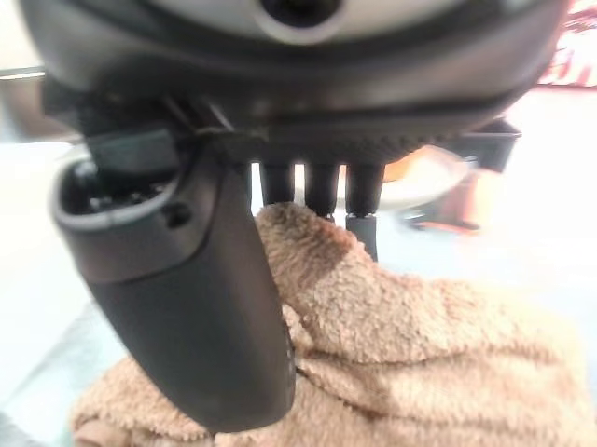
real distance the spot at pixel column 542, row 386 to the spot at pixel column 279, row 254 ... 3.5 inches.
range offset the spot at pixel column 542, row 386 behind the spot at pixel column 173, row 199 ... 1.4 inches.
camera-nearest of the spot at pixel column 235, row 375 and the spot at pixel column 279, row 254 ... The spot at pixel column 235, row 375.
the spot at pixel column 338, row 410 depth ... 3.6 inches.
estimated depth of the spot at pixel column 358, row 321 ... 3.3 inches.
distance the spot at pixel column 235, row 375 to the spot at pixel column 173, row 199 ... 1.8 inches.
